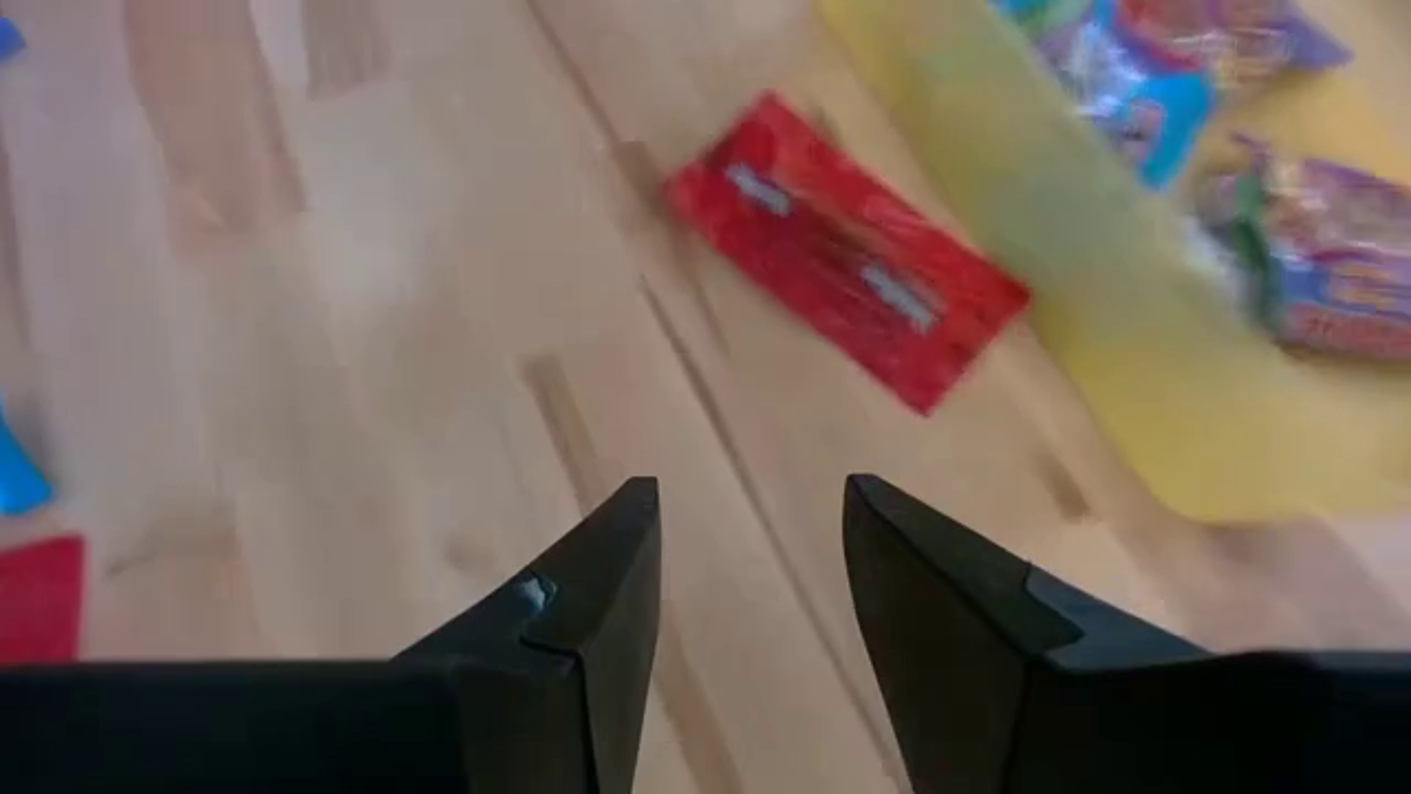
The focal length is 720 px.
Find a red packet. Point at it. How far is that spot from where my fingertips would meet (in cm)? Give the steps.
Where the fingertips would meet: pixel (772, 516), depth ≈ 10.9 cm
Red packet: pixel (894, 290), depth ≈ 22.0 cm
Ahead = object depth − fingertip depth = 22.0 − 10.9 = 11.1 cm
Right of the fingertips ≈ 4.8 cm
Down from the fingertips ≈ -5.0 cm
Distance = √(ahead² + right² + down²) = √(11.1² + 4.8² + (-5.0)²) = 13.1 cm
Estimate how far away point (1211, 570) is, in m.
0.196
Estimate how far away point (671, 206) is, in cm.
23.8
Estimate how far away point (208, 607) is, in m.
0.186
